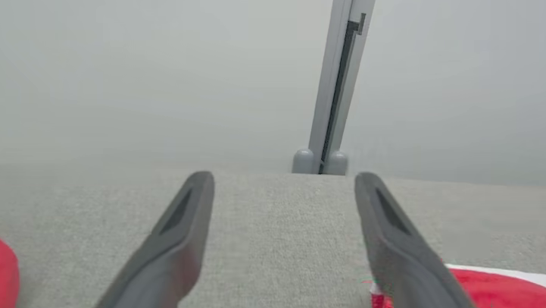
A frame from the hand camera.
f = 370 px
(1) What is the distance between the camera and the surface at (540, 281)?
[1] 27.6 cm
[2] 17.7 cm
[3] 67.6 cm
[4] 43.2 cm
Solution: [1] 27.6 cm
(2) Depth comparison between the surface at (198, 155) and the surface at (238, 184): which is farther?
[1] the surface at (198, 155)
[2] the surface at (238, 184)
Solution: [1] the surface at (198, 155)
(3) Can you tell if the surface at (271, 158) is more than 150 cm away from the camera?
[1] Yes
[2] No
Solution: [2] No
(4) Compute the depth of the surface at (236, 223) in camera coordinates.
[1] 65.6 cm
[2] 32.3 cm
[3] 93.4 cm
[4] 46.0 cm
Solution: [2] 32.3 cm
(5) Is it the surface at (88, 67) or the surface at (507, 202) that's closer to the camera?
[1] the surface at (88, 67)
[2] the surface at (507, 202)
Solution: [2] the surface at (507, 202)
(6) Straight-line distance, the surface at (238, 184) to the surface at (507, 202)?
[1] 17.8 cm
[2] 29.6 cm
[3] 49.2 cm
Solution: [2] 29.6 cm
